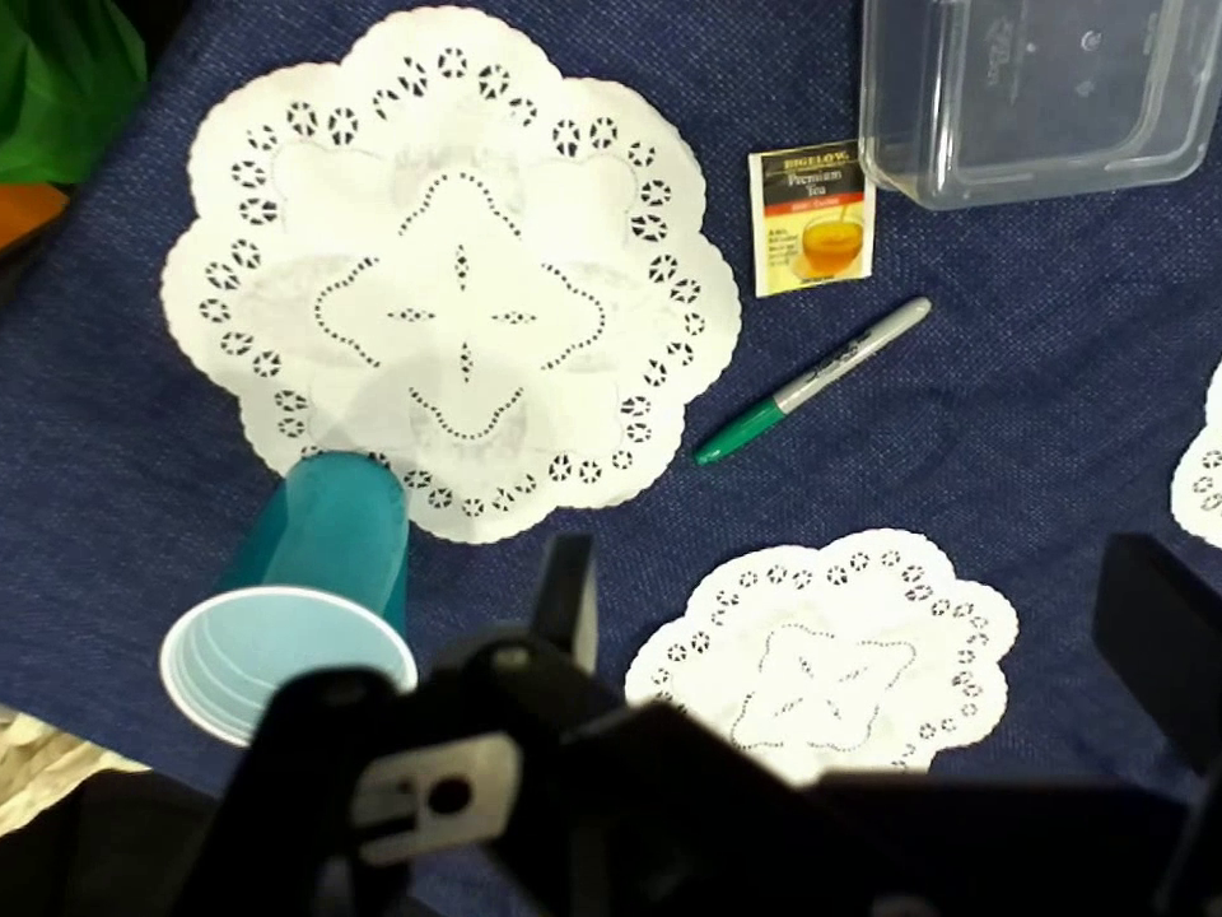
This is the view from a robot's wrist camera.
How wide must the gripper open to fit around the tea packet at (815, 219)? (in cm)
5.6

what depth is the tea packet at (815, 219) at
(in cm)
41.1

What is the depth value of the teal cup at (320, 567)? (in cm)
36.8

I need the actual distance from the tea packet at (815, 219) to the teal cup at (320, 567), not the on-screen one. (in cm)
25.4

